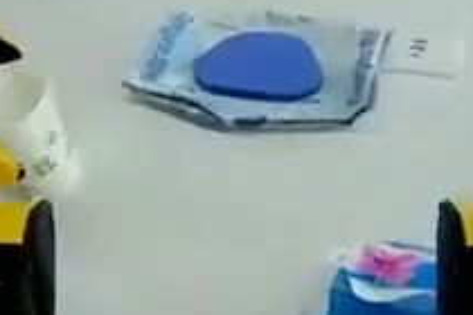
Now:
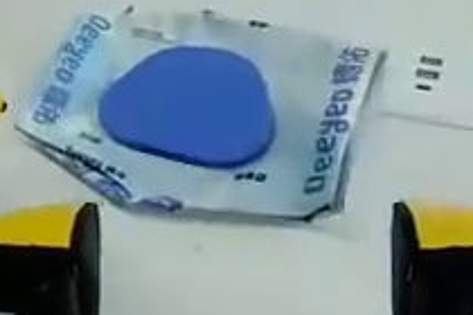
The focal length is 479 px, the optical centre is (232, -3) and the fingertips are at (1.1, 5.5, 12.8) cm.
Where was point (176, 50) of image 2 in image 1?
[248, 34]
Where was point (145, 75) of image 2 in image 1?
[225, 49]
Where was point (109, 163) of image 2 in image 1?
[205, 101]
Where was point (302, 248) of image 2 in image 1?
[346, 144]
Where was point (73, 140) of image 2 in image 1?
[175, 89]
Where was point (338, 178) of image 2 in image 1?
[369, 94]
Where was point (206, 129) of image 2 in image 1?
[274, 77]
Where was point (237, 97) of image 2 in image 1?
[294, 59]
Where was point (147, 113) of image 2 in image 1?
[230, 71]
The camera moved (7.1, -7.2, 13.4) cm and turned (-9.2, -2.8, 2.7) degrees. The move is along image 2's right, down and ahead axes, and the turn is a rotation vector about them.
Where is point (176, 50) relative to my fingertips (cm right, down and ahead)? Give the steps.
Same point in image 1: (248, 34)
Lens distortion: small
With the camera's turn undone = (248, 34) rotated by (9.2, 2.8, -2.7) degrees = (271, -44)
Shift in x = 271 - 176 = 95 px
Pixels from centre = 271 - 232 = 39 px
Depth = (focal length · move right - pixels from centre · move ahead) / shift = (479 · 7.1 - 39 · 13.4) / 95 = (3400.9 - 522.6) / 95 = 2878.3 / 95 = 30.3 cm
Right of the camera = (x - centre x) · depth / focal length = (176 - 232) · 30.3 / 479 = -3.5 cm
Down from the camera = (y - centre y) · depth / focal length = (50 - (-3)) · 30.3 / 479 = 3.4 cm
Offset = (right, down, depth) - fingertips = (-3.5, 3.4, 30.3) - (1.1, 5.5, 12.8) = (-4.6, -2.1, 17.5) cm
Is that point where the fingertips would close? no
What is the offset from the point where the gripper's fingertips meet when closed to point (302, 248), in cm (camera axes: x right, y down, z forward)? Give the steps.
Same point in image 1: (346, 144)
Lens distortion: too large to triangulate
Depth by eye ≈ 20.3 cm
Right of the camera ≈ 3.4 cm
Down from the camera ≈ 12.0 cm
Offset = (right, down, depth) - fingertips = (3.4, 12.0, 20.3) - (1.1, 5.5, 12.8) = (2.3, 6.5, 7.5) cm
Is that point where the fingertips would close? no
